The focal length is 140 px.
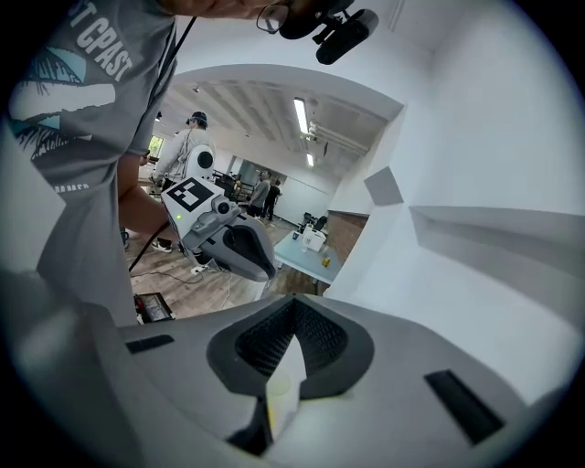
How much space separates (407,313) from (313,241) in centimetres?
125.2

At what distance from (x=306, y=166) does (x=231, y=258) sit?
5393 mm

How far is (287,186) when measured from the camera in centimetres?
505.9

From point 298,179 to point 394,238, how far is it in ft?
15.910

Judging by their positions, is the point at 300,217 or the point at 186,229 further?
the point at 300,217

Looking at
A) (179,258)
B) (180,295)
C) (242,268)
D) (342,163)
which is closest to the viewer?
(242,268)

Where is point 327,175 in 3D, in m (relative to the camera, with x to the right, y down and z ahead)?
(1.275, -2.084, 4.875)

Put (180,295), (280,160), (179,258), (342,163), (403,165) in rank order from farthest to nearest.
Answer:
(280,160), (342,163), (179,258), (180,295), (403,165)

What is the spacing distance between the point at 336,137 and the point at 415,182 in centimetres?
234.5

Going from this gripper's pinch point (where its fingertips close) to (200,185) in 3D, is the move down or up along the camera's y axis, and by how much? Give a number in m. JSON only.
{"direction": "up", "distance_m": 0.126}

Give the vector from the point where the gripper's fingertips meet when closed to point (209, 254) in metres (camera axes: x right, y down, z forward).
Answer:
(-0.106, -0.022, 0.063)

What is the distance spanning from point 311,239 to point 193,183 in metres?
1.510

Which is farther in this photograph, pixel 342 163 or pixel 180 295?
pixel 342 163

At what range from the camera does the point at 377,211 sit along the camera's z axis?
2.781 feet

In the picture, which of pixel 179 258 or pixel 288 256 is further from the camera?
pixel 179 258

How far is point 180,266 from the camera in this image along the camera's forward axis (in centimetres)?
138.5

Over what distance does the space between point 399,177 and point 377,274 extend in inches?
19.00

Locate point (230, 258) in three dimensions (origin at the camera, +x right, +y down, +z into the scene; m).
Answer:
(-0.080, 0.034, 0.166)

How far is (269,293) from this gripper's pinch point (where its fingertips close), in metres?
1.790

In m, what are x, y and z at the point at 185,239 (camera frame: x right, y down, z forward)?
(-0.153, 0.011, 0.167)

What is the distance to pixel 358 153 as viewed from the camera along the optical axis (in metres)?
2.433

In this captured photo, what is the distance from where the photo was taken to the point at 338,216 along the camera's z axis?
3.095 m

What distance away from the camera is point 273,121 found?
11.228ft

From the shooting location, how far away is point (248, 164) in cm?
516.4

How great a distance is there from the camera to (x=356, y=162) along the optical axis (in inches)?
124.74

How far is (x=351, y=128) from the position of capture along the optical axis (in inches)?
86.14

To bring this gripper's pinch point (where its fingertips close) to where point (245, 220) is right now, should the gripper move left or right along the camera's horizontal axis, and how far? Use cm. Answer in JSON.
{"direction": "left", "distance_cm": 6.8}
